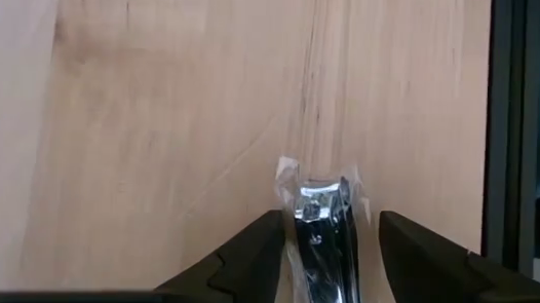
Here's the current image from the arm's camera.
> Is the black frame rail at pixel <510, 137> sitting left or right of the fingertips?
right
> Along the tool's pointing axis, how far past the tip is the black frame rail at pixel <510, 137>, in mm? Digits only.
12
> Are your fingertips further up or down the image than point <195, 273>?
up
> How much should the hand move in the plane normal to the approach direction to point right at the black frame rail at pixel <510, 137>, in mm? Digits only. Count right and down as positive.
(60, -28)
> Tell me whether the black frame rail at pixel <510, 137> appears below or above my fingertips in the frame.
above
